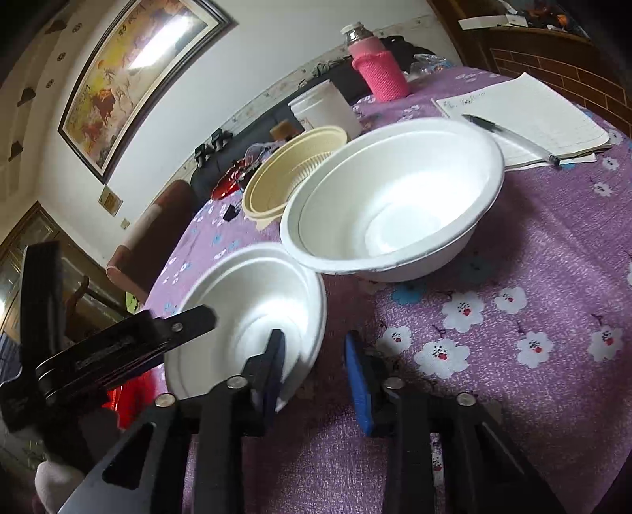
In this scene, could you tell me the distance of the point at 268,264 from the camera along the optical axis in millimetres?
175

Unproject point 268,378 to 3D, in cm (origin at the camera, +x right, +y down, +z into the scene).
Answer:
(-1.7, 4.1, 8.7)

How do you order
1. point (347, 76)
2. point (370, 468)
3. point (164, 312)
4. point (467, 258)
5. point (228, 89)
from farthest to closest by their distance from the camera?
point (228, 89) > point (347, 76) > point (164, 312) > point (467, 258) > point (370, 468)

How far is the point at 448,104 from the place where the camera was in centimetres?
22.8

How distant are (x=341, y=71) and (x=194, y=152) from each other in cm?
124.2

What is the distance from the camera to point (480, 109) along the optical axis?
0.19 metres

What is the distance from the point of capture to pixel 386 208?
0.635 feet

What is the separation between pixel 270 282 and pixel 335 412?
104mm

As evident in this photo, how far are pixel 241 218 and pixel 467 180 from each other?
14.59 inches

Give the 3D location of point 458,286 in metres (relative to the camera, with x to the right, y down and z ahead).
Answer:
(0.085, 0.007, 0.123)

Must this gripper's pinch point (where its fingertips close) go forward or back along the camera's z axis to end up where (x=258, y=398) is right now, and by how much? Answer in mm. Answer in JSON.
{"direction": "back", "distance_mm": 54}

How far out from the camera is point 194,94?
1.24m

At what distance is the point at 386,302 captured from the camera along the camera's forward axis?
0.15m

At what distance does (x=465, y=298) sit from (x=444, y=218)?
0.211ft

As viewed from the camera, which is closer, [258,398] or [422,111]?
[258,398]

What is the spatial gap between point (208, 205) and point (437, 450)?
2.481 ft

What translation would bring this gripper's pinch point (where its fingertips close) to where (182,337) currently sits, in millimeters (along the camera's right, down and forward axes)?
(-80, 3, 0)

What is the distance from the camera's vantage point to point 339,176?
196 millimetres

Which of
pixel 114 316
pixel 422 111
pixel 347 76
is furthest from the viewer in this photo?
pixel 114 316

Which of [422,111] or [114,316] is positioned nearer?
[422,111]

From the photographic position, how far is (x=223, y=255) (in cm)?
34.2

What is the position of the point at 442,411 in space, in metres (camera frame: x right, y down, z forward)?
(0.045, 0.048, 0.065)

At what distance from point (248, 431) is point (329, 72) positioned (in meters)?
1.60

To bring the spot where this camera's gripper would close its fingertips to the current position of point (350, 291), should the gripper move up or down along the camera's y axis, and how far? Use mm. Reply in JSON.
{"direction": "up", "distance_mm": 23}

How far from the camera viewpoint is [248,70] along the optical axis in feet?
3.78

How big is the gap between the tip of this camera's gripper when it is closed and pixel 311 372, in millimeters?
32

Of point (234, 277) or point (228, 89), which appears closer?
point (234, 277)
